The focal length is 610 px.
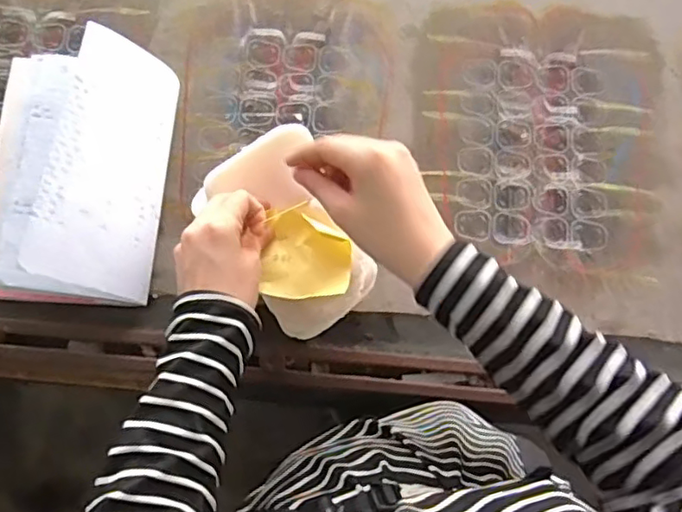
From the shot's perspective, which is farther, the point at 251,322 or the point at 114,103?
the point at 114,103

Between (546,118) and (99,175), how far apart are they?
1.640 feet

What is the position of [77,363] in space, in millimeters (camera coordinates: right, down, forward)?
(-283, 116, 641)

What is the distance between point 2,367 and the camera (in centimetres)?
64.4

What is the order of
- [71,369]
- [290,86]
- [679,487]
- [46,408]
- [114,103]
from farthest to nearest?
[46,408]
[290,86]
[71,369]
[114,103]
[679,487]

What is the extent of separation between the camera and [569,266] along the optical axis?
0.691 m

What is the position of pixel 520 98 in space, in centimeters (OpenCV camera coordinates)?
(20.9, -18.4, 72.9)

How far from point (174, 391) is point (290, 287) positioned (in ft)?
0.440

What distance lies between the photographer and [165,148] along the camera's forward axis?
2.143ft

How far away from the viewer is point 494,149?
28.13 inches

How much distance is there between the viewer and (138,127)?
2.020 ft

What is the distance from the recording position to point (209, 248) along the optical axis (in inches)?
17.29

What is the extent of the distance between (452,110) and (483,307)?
1.228 feet

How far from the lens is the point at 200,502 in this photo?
15.10 inches

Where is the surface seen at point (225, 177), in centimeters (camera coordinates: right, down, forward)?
(-9.7, -6.6, 50.8)

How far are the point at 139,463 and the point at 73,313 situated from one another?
12.58 inches

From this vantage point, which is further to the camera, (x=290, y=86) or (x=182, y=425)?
(x=290, y=86)

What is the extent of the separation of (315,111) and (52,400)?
3.124ft

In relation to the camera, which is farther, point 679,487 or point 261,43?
point 261,43

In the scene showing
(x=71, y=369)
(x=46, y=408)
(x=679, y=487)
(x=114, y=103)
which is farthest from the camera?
(x=46, y=408)

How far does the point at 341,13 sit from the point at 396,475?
539 mm

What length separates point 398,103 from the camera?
72.2cm

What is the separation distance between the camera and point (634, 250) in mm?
703
